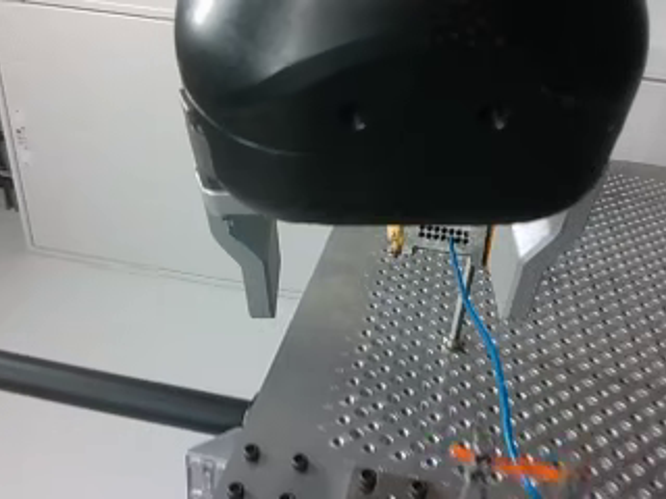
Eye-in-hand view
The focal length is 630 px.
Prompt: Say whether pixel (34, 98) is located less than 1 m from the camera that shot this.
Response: nope

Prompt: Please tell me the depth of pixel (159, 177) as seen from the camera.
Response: Somewhere near 1.64 m.

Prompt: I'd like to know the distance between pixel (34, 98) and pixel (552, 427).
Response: roughly 1.54 m

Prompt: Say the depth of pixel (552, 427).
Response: The depth is 0.43 m.

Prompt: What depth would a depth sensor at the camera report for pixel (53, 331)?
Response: Estimated at 1.54 m.

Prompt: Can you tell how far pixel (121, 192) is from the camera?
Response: It's 1.68 m away.

